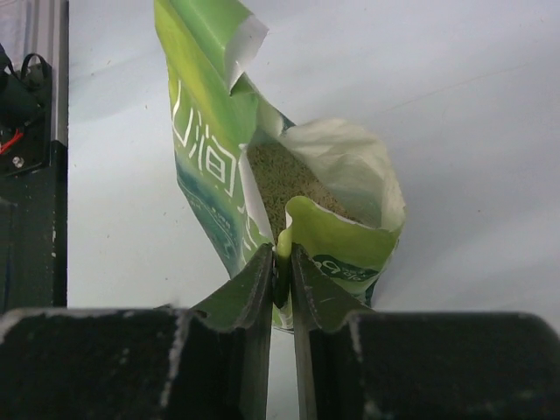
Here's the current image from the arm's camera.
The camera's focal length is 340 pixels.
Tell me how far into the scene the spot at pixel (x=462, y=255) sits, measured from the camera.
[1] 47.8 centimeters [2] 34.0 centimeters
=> [2] 34.0 centimeters
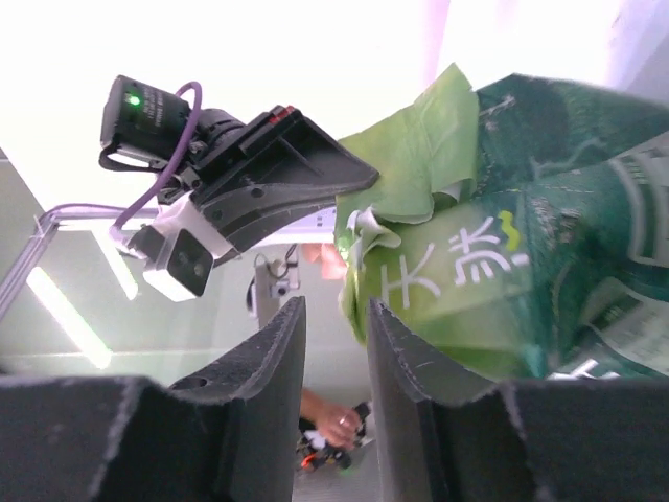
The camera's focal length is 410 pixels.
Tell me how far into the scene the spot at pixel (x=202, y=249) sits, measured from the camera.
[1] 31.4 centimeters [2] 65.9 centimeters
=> [1] 31.4 centimeters
